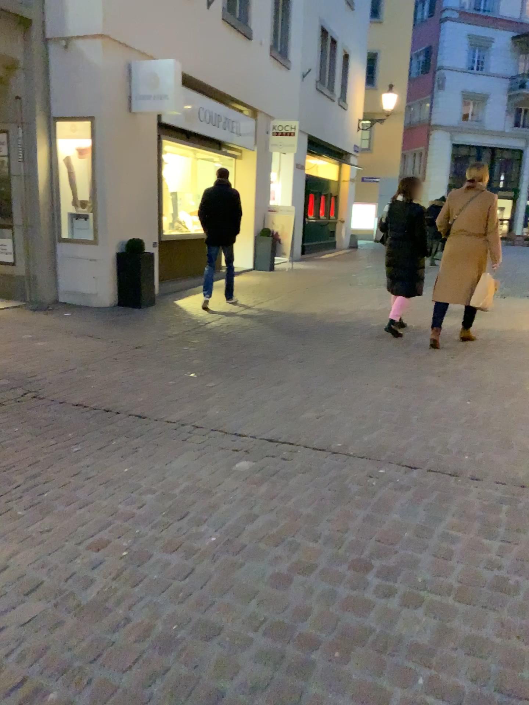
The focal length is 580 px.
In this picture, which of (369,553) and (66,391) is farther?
(66,391)

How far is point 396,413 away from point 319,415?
0.49 m

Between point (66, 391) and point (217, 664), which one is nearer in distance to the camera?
point (217, 664)

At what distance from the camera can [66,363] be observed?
4984 mm

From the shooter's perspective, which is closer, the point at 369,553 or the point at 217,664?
the point at 217,664

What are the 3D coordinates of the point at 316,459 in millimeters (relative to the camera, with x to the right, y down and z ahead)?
(277, 597, 3016)

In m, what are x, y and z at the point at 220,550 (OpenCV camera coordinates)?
(-0.16, 0.78, 2.21)

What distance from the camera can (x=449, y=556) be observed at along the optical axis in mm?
2135

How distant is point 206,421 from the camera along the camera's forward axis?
360cm

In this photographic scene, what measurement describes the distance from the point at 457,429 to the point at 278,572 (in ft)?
5.55

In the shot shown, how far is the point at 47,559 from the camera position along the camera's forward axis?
2.20 meters

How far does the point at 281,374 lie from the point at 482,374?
1.52 m

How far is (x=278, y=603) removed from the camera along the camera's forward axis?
1.91m

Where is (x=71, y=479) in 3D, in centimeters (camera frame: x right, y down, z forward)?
(-94, 66, 285)

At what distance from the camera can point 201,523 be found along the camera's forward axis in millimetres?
2416

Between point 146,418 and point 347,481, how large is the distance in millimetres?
1467

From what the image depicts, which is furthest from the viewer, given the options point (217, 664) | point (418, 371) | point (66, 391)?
point (418, 371)

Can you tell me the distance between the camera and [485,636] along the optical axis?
174cm

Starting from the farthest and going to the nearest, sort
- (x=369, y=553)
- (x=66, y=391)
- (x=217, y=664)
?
(x=66, y=391), (x=369, y=553), (x=217, y=664)

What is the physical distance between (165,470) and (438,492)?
1313 mm

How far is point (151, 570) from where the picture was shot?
2.11 meters

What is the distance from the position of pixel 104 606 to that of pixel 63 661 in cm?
25

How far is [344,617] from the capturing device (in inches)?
72.4
